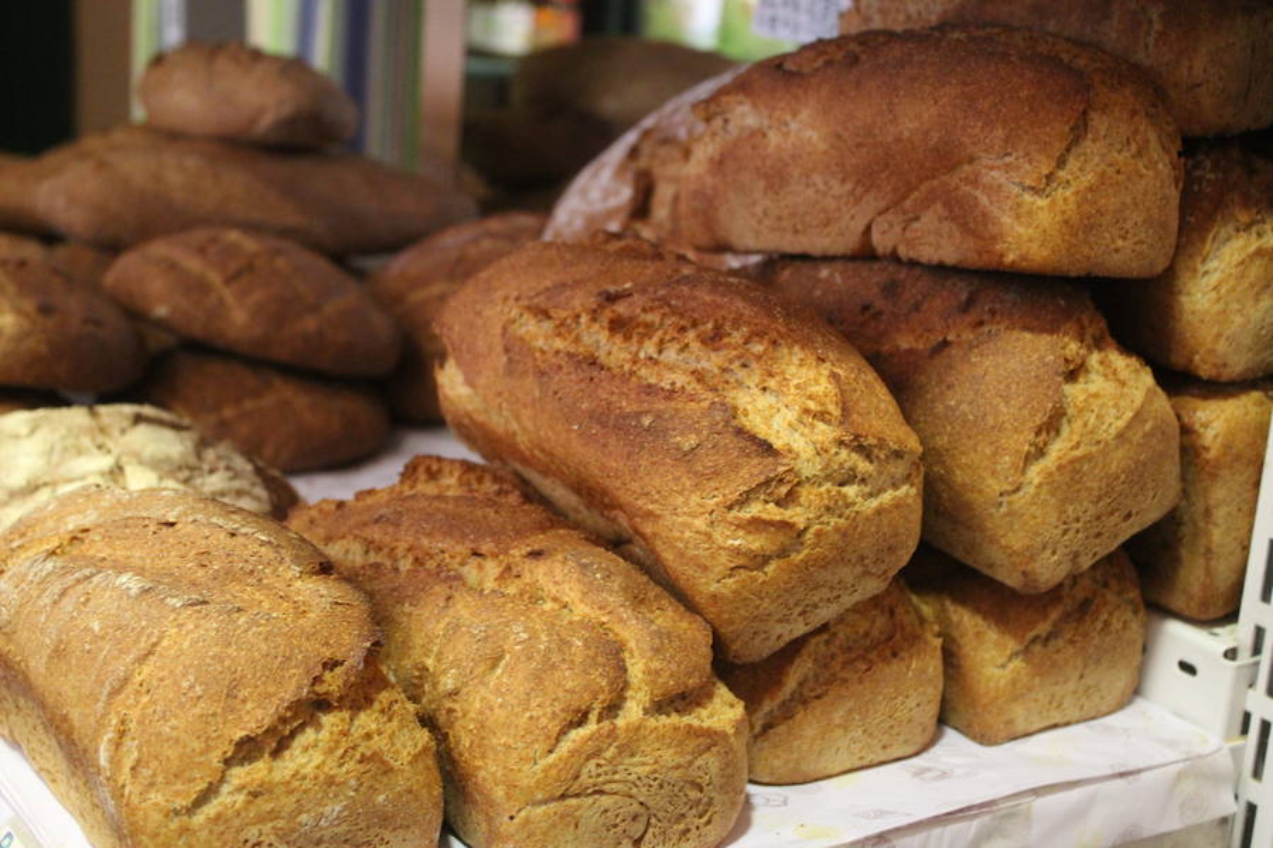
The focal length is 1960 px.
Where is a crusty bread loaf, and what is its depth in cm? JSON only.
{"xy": [929, 159], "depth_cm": 83.4}
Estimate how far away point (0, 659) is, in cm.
77.6
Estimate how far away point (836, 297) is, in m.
0.886
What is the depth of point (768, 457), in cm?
75.2
